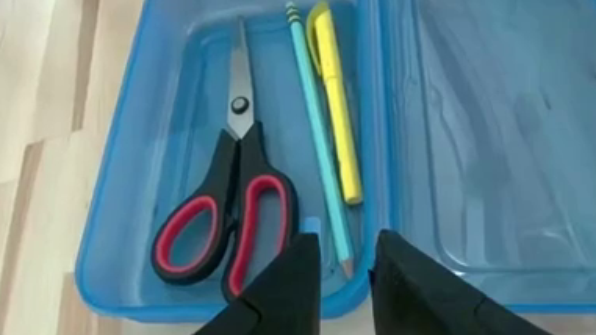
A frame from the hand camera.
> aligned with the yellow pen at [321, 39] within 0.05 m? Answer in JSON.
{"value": true}
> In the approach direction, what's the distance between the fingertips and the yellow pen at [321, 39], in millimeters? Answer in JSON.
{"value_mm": 209}
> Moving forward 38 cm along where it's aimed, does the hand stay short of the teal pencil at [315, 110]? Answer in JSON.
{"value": false}
